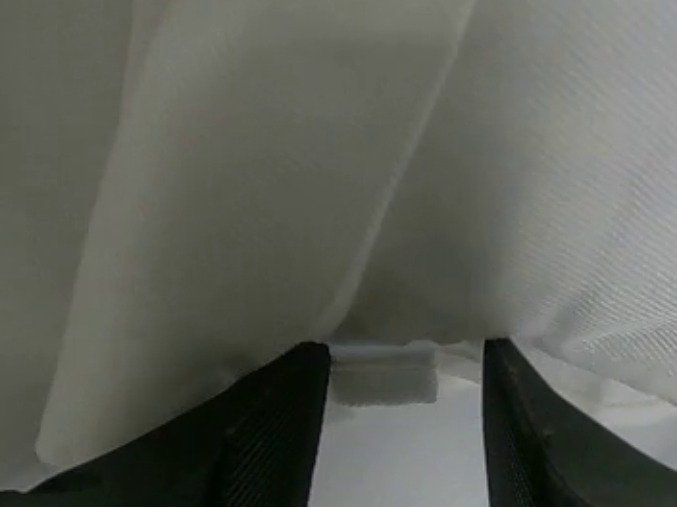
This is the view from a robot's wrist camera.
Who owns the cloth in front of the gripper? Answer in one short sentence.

The photo can't show who owns the cloth.

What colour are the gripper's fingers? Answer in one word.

Black

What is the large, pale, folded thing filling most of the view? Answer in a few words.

A piece of fabric

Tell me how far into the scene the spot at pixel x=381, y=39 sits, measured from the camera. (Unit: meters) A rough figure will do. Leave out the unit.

0.12

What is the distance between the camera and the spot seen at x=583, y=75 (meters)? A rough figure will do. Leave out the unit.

0.13

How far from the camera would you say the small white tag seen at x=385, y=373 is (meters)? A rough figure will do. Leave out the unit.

0.16

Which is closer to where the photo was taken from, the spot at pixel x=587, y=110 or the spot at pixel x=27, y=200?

spot at pixel x=27, y=200

